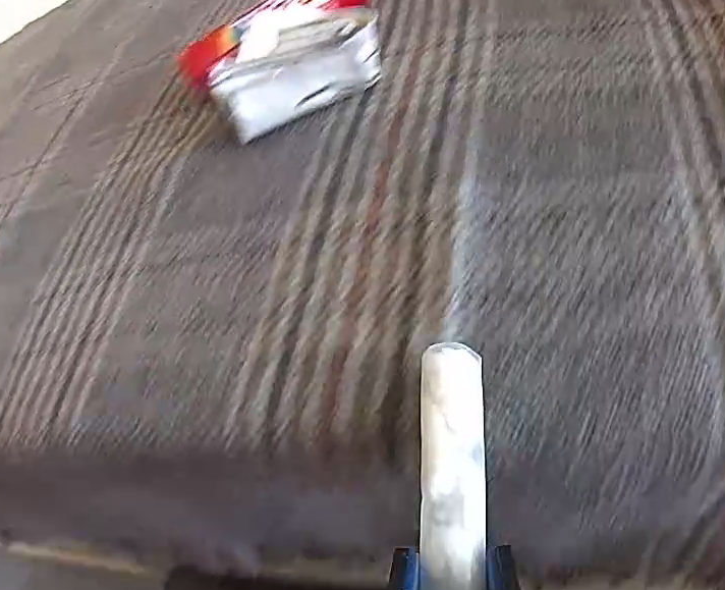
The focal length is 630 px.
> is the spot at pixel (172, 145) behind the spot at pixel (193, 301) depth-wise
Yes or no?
yes
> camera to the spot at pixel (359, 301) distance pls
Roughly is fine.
175 millimetres
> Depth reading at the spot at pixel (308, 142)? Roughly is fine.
232 millimetres
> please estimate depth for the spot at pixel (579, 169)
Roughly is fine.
177 millimetres
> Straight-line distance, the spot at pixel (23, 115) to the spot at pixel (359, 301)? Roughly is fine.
371 millimetres
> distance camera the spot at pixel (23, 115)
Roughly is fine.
407 millimetres
